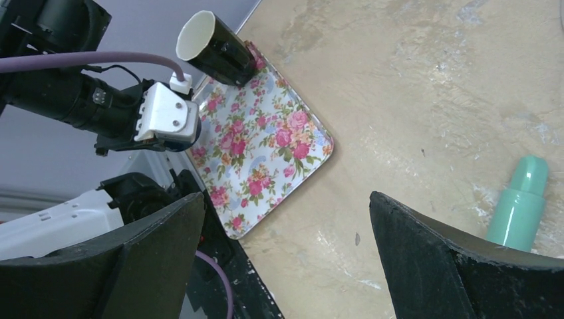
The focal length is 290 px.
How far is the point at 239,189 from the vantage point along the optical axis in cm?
45.8

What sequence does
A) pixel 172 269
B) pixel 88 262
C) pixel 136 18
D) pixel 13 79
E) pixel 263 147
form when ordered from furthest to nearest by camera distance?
pixel 136 18, pixel 263 147, pixel 13 79, pixel 172 269, pixel 88 262

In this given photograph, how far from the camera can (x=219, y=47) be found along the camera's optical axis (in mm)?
417

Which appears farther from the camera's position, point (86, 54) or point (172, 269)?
point (86, 54)

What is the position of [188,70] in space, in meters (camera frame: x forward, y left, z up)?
(0.615, 0.211, 0.199)

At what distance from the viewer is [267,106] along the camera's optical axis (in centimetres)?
46.6

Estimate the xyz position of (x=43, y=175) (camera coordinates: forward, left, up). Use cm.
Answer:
(59.3, 50.6, -2.5)

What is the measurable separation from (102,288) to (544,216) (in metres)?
0.330

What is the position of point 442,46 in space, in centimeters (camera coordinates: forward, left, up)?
(33.7, -18.3, 13.8)

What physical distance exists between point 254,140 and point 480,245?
403 mm

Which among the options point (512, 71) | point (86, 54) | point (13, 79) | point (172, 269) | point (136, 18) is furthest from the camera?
point (136, 18)

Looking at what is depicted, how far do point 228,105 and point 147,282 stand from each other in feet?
1.487

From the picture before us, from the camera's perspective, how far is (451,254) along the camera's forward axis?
2.96 inches

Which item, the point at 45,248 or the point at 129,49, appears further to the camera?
the point at 129,49

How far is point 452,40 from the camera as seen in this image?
0.332 m

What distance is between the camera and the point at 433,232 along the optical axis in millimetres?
87

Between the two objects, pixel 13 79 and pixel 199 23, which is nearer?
pixel 13 79

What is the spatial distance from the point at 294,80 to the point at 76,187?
563 millimetres

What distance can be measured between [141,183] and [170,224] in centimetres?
32.4

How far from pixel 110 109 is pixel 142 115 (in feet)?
0.106

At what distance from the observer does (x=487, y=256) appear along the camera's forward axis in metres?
0.067

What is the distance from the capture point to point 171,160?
57.6 centimetres

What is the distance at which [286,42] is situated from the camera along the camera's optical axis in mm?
482
